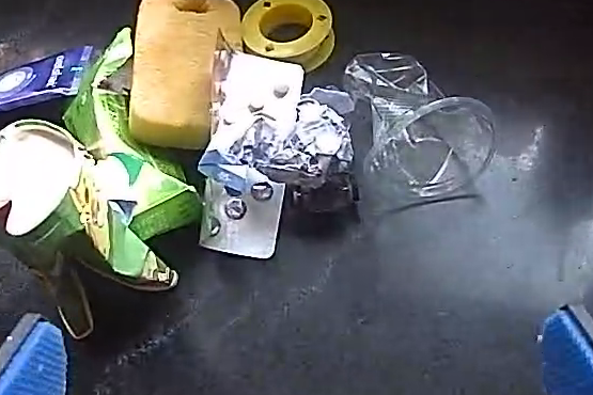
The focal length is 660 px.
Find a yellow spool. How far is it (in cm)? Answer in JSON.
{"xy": [305, 12], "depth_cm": 40.7}
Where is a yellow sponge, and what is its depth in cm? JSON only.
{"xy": [181, 31], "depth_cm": 37.7}
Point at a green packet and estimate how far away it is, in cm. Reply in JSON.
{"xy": [151, 190], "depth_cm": 31.6}
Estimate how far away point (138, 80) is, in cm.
35.1
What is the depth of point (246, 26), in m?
0.403
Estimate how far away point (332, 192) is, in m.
0.330
